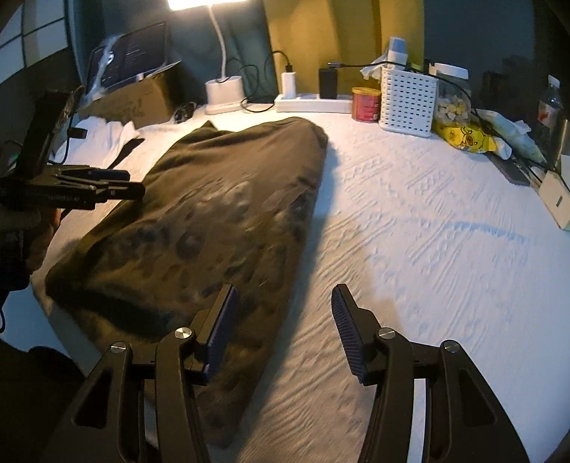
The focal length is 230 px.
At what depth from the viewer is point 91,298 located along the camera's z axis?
0.139 meters

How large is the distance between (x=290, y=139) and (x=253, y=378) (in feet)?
0.796

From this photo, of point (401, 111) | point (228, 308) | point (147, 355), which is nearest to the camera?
point (147, 355)

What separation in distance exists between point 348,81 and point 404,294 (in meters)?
0.467

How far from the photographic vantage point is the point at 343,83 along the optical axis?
0.424 metres

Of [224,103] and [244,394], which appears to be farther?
[224,103]

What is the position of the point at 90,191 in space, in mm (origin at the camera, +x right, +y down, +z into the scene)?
(-157, -32, 134)

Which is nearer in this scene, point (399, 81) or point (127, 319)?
point (127, 319)

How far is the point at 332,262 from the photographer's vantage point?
17.5 centimetres

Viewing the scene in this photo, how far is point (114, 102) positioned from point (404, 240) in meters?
0.654

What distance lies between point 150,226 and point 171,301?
0.076 meters

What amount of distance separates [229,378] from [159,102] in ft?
1.910

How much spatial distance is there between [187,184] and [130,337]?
0.175 m

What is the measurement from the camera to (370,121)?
1.244 feet

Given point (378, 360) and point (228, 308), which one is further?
point (228, 308)

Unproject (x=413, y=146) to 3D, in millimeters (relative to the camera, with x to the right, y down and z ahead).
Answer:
(201, -132, 303)

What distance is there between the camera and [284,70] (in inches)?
16.74

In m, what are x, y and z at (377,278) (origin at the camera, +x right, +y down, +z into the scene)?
(0.070, 0.035, 0.161)

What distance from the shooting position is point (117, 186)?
0.173m

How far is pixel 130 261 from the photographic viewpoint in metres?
0.159

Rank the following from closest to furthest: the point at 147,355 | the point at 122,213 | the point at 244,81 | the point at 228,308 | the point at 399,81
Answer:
the point at 147,355 < the point at 228,308 < the point at 122,213 < the point at 399,81 < the point at 244,81

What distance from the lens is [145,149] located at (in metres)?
0.374

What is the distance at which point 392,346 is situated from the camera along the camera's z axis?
0.068m
